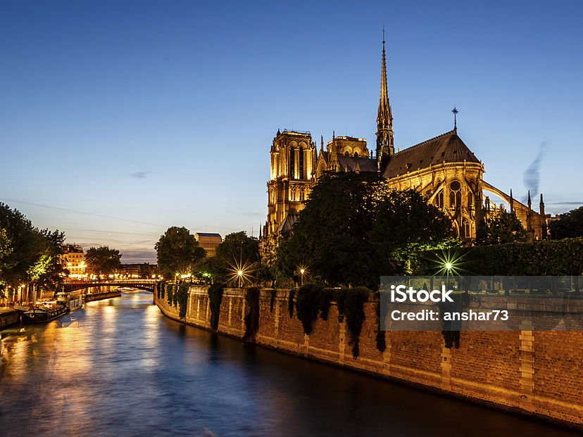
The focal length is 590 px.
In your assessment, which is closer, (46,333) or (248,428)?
(248,428)

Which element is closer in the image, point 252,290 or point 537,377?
point 537,377

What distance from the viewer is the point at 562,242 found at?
1246 inches

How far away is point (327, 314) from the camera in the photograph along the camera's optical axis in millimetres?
35089

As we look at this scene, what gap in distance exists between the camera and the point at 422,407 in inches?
953

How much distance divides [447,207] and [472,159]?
8.24 metres

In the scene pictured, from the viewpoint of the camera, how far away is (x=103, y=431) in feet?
73.6

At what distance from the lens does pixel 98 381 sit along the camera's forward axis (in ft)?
105

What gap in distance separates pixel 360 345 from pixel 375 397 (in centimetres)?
550

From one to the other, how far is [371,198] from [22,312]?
143ft

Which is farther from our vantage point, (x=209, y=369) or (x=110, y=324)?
(x=110, y=324)

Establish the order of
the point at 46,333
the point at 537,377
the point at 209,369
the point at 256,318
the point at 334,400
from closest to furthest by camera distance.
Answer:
1. the point at 537,377
2. the point at 334,400
3. the point at 209,369
4. the point at 256,318
5. the point at 46,333

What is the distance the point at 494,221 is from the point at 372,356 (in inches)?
1383

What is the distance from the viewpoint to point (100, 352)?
140 ft

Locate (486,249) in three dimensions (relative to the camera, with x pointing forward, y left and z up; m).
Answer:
(36.56, -12.25, -1.95)

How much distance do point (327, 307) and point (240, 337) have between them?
1439 centimetres

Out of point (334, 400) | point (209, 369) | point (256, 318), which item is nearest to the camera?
point (334, 400)

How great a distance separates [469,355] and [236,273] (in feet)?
165

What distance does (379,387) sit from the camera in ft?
92.6

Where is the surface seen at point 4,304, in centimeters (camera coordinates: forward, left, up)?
(7342, 3520, -1056)

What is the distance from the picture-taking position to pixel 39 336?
52.2 meters

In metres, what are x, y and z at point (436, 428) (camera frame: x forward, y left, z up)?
(21.45, -5.35, -7.72)

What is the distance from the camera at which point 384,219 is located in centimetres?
4045
